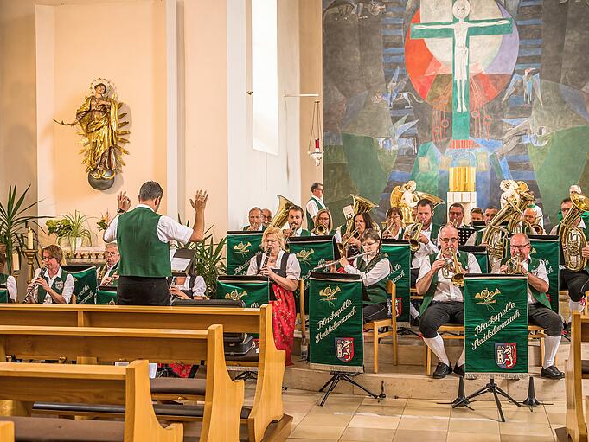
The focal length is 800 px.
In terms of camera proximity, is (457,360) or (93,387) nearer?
(93,387)

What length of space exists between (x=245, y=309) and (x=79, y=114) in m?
5.93

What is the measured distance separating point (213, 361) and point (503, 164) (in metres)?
14.4

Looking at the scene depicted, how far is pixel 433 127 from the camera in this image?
17.7 meters

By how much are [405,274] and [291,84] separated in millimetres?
9960

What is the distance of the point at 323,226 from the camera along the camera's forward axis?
9.44 metres

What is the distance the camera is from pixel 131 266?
5.95 metres

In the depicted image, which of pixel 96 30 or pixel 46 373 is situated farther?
pixel 96 30

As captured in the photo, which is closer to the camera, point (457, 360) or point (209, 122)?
point (457, 360)

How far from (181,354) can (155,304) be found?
2072 millimetres

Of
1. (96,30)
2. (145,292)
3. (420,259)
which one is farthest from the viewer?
(96,30)

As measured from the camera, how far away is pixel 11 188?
10207mm

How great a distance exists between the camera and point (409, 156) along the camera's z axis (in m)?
17.7

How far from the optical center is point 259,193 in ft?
46.4

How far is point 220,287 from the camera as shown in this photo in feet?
22.9

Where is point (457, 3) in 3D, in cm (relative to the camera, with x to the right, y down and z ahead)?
(364, -488, 1803)

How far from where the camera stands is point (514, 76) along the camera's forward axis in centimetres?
1743

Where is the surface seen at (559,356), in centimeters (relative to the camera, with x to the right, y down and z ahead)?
(230, 118, 702)

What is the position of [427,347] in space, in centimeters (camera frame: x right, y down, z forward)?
(113, 108, 686)

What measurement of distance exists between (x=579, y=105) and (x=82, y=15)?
1110 centimetres

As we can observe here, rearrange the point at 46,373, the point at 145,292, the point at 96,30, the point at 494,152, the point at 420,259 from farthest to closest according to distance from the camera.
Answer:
the point at 494,152
the point at 96,30
the point at 420,259
the point at 145,292
the point at 46,373

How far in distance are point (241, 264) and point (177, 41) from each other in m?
3.37

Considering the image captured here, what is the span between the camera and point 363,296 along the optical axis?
7363 mm
